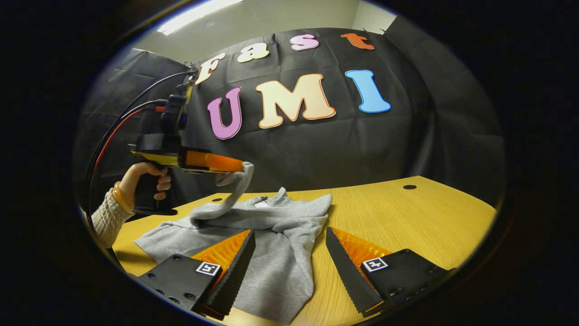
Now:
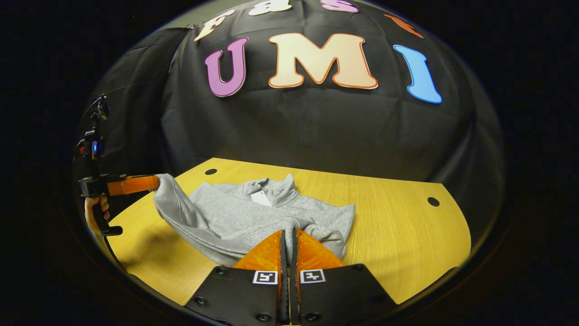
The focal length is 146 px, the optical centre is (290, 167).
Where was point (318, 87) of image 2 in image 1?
[293, 124]
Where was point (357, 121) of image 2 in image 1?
[325, 144]
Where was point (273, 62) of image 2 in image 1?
[260, 107]
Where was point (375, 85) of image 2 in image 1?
[333, 113]
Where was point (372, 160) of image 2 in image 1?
[345, 171]
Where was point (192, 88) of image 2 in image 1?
[198, 131]
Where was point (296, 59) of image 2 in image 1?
[275, 103]
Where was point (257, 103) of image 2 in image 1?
[251, 142]
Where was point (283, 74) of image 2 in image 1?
[268, 117]
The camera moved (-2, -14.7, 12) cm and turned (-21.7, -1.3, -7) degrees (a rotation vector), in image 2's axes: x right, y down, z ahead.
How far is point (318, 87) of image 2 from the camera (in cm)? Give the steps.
Match in image 1: (293, 124)
Lens distortion: too large to triangulate
Estimated depth ≈ 39.6 cm
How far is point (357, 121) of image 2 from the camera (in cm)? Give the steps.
Match in image 1: (325, 144)
Lens distortion: too large to triangulate
Estimated depth ≈ 41.2 cm
